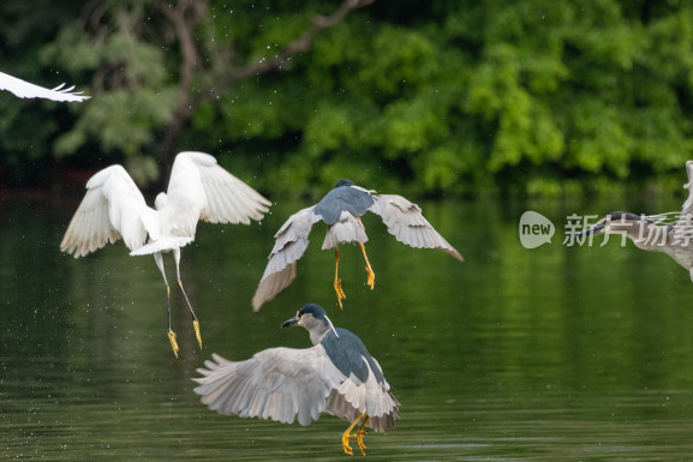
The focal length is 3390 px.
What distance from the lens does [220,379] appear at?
51.9ft

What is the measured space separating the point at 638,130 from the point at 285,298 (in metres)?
31.8

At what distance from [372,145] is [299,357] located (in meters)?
48.0

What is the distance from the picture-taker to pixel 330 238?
15617mm

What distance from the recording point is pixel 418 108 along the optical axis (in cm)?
6265

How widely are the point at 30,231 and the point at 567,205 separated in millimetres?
11085

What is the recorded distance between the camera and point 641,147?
6282cm

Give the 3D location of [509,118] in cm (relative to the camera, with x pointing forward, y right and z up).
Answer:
(6088, 293, 203)

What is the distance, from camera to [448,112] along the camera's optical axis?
6309cm

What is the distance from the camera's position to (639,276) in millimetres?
36635

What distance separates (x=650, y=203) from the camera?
187 ft

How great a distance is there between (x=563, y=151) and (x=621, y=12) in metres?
3.76

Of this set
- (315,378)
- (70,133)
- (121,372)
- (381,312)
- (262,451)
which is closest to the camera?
(315,378)

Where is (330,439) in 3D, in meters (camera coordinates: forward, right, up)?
(19.67, -0.09, -1.21)

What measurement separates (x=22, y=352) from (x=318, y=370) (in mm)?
11034

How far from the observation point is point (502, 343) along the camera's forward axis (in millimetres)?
26470

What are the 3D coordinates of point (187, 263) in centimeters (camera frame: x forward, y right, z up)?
(4007, -188, -38)

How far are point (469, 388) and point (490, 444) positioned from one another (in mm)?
3535

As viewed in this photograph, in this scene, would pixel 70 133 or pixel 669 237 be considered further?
pixel 70 133

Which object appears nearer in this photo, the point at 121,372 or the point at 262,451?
the point at 262,451

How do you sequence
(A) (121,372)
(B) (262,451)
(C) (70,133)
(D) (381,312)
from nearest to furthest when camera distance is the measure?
(B) (262,451)
(A) (121,372)
(D) (381,312)
(C) (70,133)

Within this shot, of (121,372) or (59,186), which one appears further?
(59,186)

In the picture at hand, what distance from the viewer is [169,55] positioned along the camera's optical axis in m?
65.6
